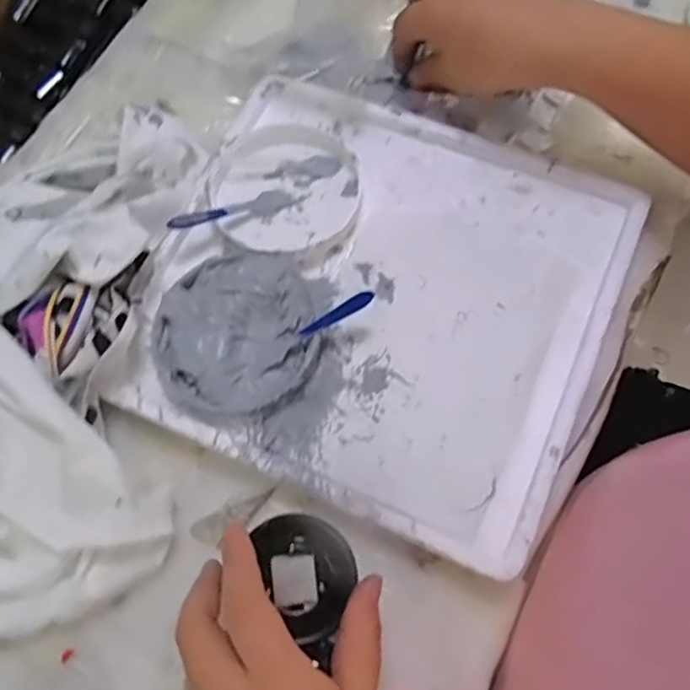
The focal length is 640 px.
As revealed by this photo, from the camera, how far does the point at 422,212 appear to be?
1.356 ft

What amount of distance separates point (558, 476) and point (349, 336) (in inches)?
5.58

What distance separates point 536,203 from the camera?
0.412 m

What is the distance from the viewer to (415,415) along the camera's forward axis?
36.5 centimetres

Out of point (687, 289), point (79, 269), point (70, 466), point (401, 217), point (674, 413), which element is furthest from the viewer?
point (687, 289)

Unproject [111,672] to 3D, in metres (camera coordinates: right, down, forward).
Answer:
(-0.123, 0.172, 0.337)

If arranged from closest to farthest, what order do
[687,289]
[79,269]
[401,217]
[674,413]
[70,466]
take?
[70,466] → [79,269] → [401,217] → [674,413] → [687,289]

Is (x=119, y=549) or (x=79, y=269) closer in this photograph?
(x=119, y=549)

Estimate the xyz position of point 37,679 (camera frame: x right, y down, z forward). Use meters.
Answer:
(-0.161, 0.176, 0.337)

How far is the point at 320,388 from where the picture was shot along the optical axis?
0.376 meters

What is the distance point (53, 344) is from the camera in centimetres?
36.1

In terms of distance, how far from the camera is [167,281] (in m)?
0.410

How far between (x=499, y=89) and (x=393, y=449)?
230 millimetres

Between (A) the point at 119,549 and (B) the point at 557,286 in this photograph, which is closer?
(A) the point at 119,549

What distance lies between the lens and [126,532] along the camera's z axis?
33.2 centimetres

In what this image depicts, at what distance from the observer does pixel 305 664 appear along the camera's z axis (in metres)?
0.263

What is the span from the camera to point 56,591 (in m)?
0.349

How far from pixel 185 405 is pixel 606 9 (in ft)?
1.067

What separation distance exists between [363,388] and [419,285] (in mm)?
75

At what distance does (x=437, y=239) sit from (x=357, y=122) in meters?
0.108

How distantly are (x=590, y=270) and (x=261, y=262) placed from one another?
7.81 inches

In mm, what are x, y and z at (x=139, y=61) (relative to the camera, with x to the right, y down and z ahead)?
(-162, -224, 507)

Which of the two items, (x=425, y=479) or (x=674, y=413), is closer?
(x=425, y=479)
